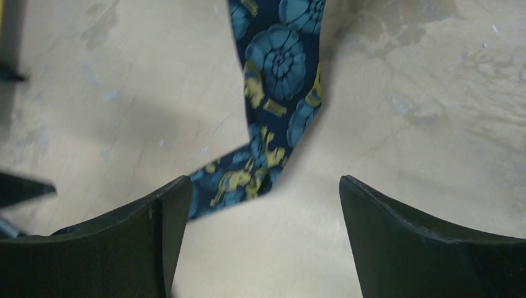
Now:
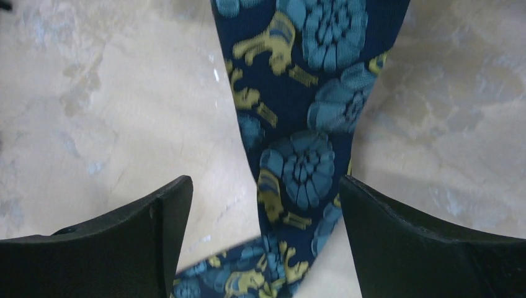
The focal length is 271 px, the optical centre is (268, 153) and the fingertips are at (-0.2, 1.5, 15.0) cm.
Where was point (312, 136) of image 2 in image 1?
[285, 31]
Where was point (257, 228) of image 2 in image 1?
[246, 135]
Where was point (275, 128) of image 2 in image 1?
[254, 17]
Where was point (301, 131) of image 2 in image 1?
[275, 25]
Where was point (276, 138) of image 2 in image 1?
[258, 31]
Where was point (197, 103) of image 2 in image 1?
[200, 33]
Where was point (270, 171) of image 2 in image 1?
[253, 63]
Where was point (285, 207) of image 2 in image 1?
[265, 95]
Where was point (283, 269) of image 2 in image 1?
[264, 158]
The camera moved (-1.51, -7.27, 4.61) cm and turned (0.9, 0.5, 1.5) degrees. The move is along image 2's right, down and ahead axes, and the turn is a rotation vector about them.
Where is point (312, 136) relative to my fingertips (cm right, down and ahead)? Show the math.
Match in image 1: (285, 31)
Lens distortion: small
With the camera's turn undone = (285, 31) rotated by (-0.9, -0.5, -1.5) degrees = (279, 36)
Shift in y = 36 − 136 = -100 px
Pixels from centre = 36 − 153 = -117 px
Depth = (focal length × move down − pixels from centre × move ahead) ÷ shift = (271 × (-7.27) − (-117) × 4.61) ÷ (-100) = (-1970.17 − (-539.37)) ÷ (-100) = -1430.8 ÷ (-100) = 14.3 cm
Right of the camera = (x − centre x) × depth ÷ focal length = (312 − 268) × 14.3 ÷ 271 = 2.3 cm
Down from the camera = (y − centre y) × depth ÷ focal length = (136 − 153) × 14.3 ÷ 271 = -0.9 cm
From the fingertips = (right, down, depth) − fingertips = (2.3, -0.9, 14.3) − (-0.2, 1.5, 15.0) = (2.5, -2.4, -0.7) cm
Between the fingers? no
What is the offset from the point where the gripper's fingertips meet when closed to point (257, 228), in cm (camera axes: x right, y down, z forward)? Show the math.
Match in image 1: (246, 135)
Lens distortion: small
With the camera's turn undone = (246, 135) rotated by (-0.9, -0.5, -1.5) degrees = (243, 140)
Shift in y = 140 − 228 = -88 px
Pixels from centre = 140 − 153 = -13 px
Depth = (focal length × move down − pixels from centre × move ahead) ÷ shift = (271 × (-7.27) − (-13) × 4.61) ÷ (-88) = (-1970.17 − (-59.93)) ÷ (-88) = -1910.24 ÷ (-88) = 21.7 cm
Right of the camera = (x − centre x) × depth ÷ focal length = (257 − 268) × 21.7 ÷ 271 = -0.9 cm
Down from the camera = (y − centre y) × depth ÷ focal length = (228 − 153) × 21.7 ÷ 271 = 6.0 cm
From the fingertips = (right, down, depth) − fingertips = (-0.9, 6.0, 21.7) − (-0.2, 1.5, 15.0) = (-0.7, 4.5, 6.7) cm
Between the fingers? no
